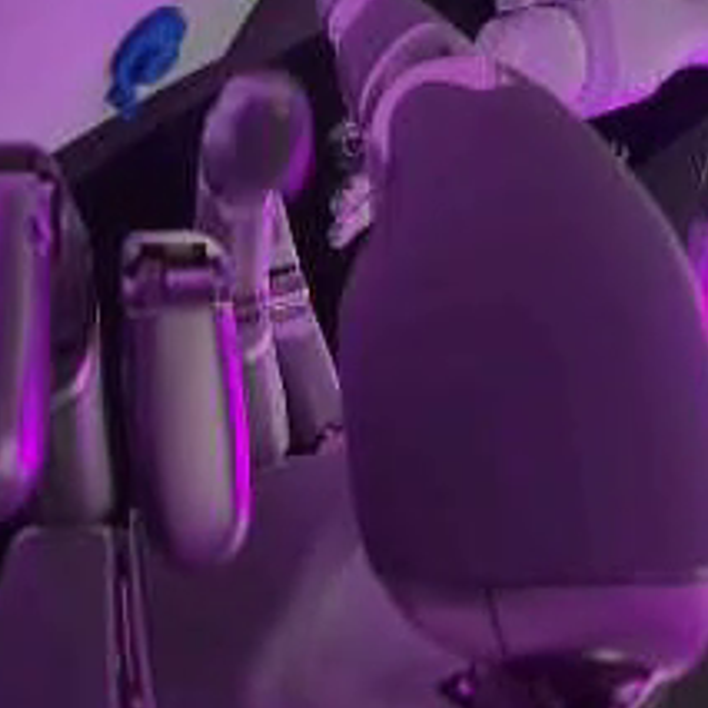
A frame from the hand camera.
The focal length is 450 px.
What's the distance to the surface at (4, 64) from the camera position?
15.5 centimeters
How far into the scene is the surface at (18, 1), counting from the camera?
13.0 centimeters
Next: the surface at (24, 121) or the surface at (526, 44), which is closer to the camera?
the surface at (24, 121)
